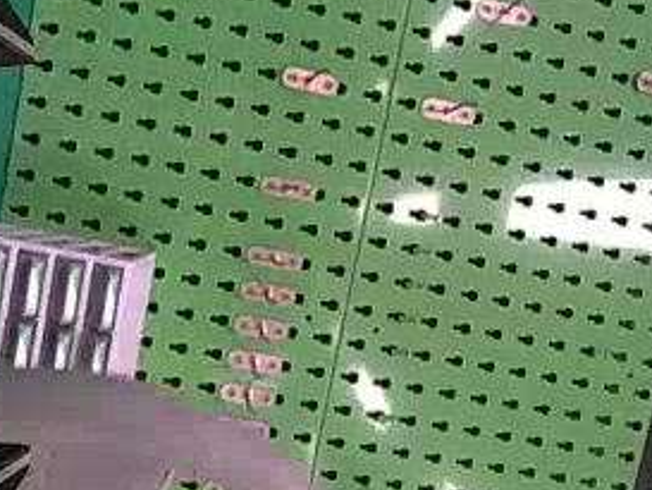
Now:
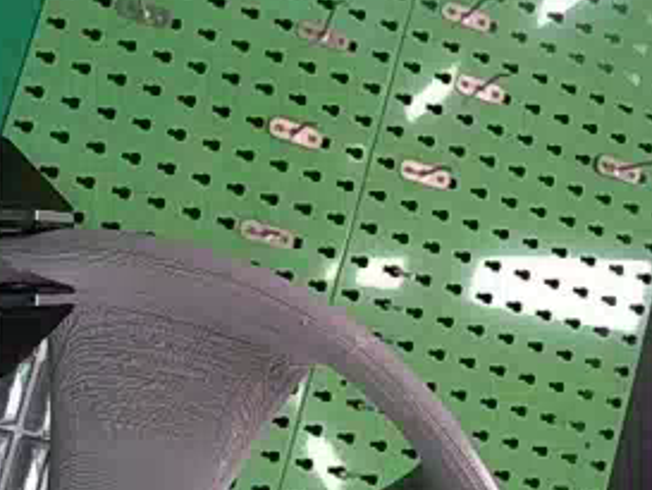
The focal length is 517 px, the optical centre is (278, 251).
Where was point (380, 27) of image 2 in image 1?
out of view
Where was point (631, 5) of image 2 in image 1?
out of view
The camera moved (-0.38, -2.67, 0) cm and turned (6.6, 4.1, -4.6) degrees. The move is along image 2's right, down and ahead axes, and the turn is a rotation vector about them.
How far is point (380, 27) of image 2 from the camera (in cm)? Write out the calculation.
Same point in image 1: out of view, so can't triangulate
Depth by eye: about 74.3 cm
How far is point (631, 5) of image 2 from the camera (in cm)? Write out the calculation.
Same point in image 1: out of view, so can't triangulate
Depth by eye: about 79.5 cm
